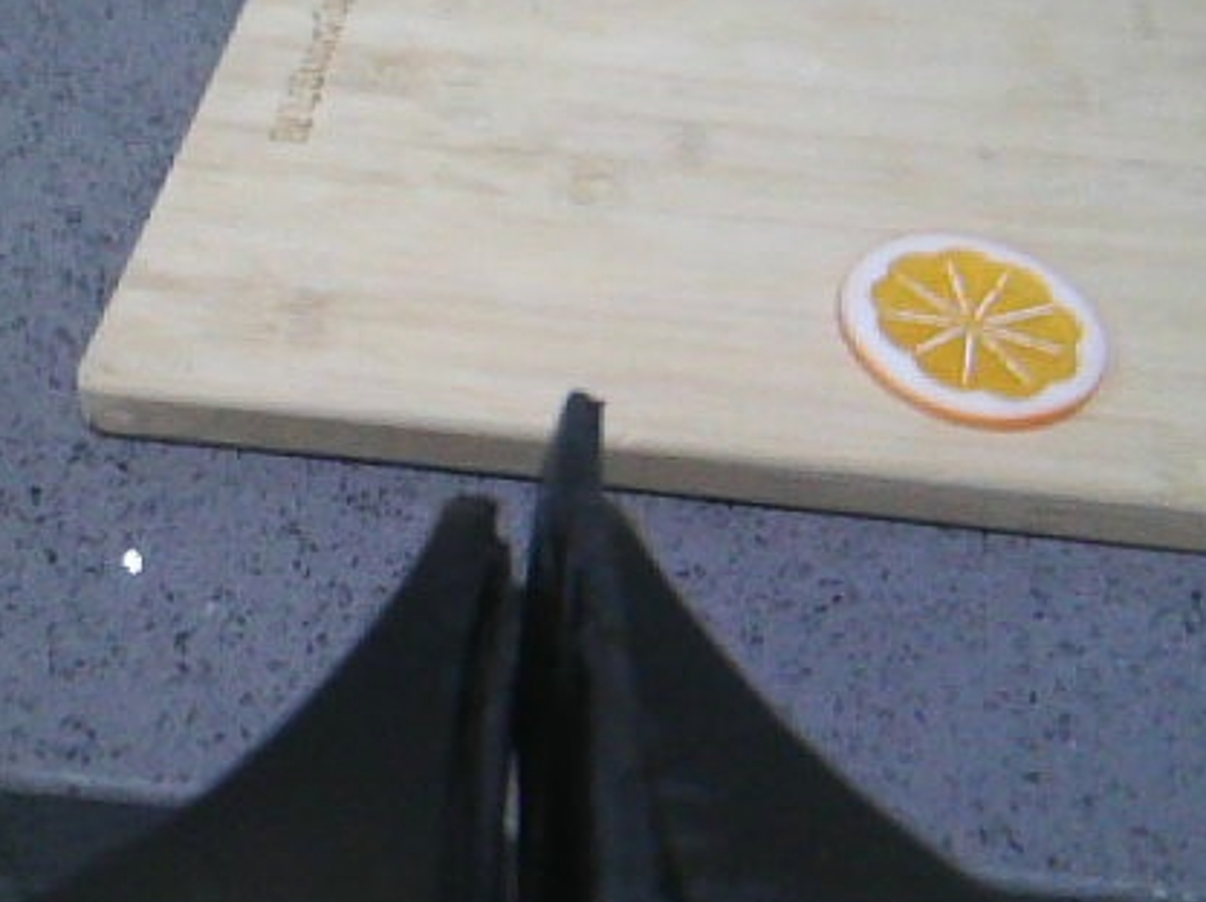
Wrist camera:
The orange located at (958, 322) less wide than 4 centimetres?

no

